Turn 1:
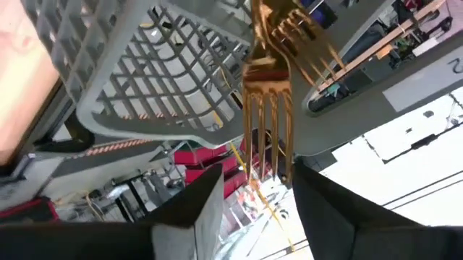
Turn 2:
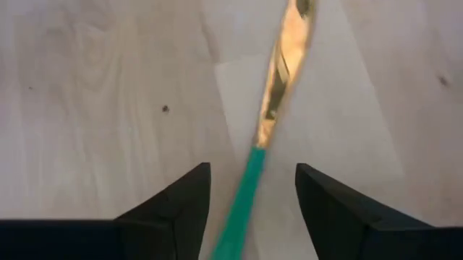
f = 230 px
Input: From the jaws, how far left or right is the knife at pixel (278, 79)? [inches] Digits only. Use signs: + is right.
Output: +0.8
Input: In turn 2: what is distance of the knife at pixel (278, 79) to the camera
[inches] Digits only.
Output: 6.0
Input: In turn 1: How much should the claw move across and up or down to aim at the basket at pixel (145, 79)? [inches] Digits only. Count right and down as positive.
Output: (-2.5, -1.4)
